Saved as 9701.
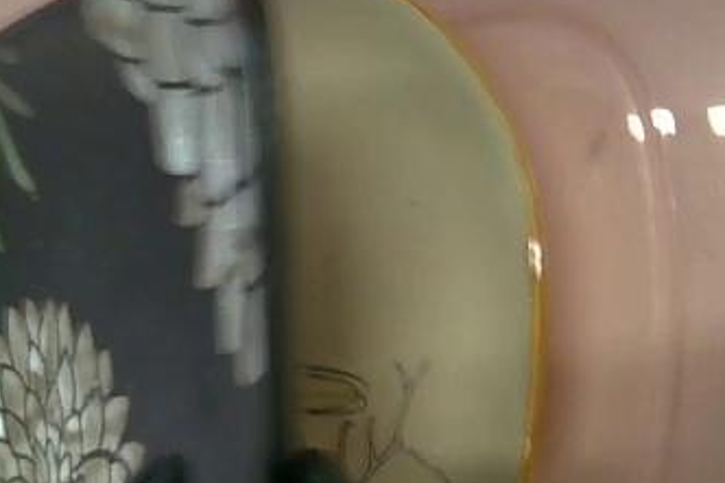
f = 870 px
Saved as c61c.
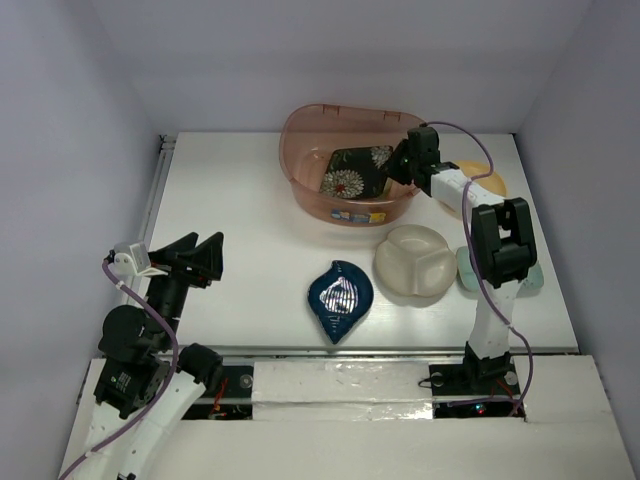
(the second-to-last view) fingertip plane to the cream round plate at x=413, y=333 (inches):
2.7
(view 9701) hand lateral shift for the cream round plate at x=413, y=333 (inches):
1.6 right
